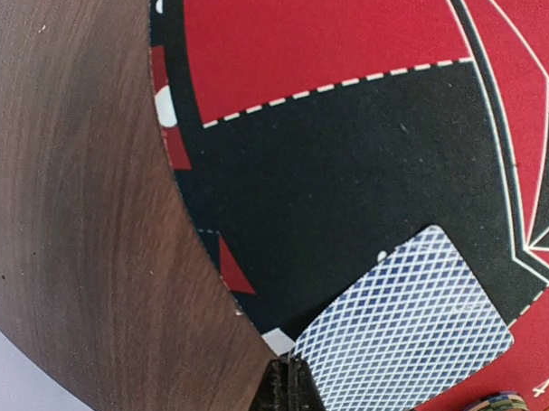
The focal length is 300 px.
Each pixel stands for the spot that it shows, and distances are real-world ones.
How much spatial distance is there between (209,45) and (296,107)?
0.119 ft

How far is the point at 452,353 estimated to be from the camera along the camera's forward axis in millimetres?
88

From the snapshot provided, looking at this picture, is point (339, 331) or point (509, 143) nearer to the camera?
point (509, 143)

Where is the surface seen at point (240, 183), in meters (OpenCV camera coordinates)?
(-0.011, -0.007, 0.097)

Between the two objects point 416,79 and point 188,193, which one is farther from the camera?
point 188,193

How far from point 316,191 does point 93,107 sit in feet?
0.31

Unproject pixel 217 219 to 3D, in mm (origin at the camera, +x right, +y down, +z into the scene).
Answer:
(-19, 5, 101)

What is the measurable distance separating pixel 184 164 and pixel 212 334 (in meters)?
0.07

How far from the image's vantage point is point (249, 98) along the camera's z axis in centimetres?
9.1

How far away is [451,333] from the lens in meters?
0.09

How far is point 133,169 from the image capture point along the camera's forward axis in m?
0.11

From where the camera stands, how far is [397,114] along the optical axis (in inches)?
3.24

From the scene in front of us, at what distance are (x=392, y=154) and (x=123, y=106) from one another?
0.10m

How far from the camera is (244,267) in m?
0.10

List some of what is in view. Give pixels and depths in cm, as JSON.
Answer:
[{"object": "flat playing card", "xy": [403, 329], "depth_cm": 9.2}]

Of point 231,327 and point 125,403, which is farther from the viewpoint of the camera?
point 125,403

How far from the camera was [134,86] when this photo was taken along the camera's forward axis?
0.327 feet

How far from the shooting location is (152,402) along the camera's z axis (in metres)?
0.14
